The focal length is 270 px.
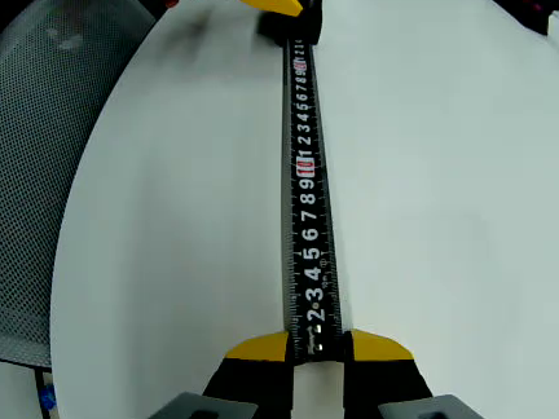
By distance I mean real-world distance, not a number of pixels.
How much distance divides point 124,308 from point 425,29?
14.33 inches

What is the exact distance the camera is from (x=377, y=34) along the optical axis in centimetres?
21.4

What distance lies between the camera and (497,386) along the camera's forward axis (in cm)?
9.6

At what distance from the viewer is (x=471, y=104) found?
0.562 ft

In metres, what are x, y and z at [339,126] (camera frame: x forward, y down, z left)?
(0.175, -0.056, -0.040)

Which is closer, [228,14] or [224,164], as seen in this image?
[224,164]

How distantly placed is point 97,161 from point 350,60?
231 mm

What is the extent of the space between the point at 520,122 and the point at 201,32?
0.334m

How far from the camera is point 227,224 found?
158 mm

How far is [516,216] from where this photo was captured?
0.436ft

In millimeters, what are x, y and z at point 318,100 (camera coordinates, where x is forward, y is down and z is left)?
(186, -79, -27)

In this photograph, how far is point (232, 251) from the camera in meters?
0.151

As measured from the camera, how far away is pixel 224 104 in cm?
19.6

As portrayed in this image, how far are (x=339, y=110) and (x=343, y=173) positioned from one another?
52 millimetres

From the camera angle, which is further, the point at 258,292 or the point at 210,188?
the point at 210,188

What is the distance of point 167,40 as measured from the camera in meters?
0.256

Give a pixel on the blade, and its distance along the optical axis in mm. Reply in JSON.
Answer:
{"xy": [307, 204], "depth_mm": 139}

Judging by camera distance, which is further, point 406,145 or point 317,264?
point 406,145
